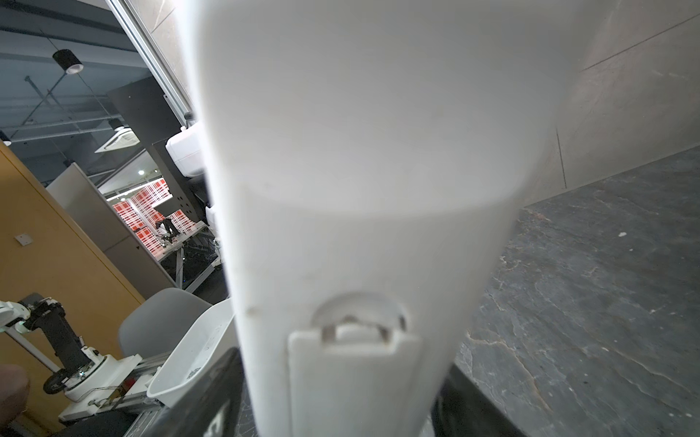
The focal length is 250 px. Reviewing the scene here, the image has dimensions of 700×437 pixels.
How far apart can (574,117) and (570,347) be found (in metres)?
0.468

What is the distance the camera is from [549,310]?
31.8cm

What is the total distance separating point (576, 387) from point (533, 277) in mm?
154

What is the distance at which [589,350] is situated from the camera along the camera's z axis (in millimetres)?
265

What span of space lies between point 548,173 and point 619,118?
142mm

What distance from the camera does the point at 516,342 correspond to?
30.6 centimetres

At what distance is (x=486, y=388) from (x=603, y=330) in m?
0.142

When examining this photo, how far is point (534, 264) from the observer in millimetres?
386

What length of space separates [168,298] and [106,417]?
44.0cm

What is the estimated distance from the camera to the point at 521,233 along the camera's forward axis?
45.2 centimetres

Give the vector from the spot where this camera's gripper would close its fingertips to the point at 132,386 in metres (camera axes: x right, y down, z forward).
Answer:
(-0.560, 0.384, 0.584)

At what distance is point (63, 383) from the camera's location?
2.071 ft

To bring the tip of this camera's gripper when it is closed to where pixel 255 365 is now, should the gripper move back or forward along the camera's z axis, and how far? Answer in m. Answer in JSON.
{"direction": "back", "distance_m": 0.043}

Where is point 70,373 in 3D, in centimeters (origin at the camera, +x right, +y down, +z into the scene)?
(-69.4, 38.1, 64.1)

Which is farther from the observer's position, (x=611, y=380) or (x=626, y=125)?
(x=626, y=125)

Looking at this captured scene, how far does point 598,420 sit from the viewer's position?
0.221m

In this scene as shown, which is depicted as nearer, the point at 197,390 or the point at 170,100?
the point at 197,390

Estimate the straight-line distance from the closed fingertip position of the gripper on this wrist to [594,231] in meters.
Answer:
0.498

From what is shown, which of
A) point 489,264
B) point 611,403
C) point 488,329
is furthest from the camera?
point 488,329

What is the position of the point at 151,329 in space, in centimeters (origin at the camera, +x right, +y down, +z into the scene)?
(-65.5, 36.9, 87.7)

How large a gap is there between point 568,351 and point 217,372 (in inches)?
14.52

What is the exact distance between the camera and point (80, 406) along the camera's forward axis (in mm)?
632

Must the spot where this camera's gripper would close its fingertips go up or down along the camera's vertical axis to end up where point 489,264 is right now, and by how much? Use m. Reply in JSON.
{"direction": "up", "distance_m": 0.044}

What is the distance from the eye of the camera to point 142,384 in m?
0.658

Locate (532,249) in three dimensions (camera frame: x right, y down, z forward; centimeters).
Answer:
(33.1, 4.7, 41.0)

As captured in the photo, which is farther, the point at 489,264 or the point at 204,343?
the point at 204,343

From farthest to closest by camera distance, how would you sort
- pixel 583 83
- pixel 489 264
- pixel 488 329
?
pixel 583 83 → pixel 488 329 → pixel 489 264
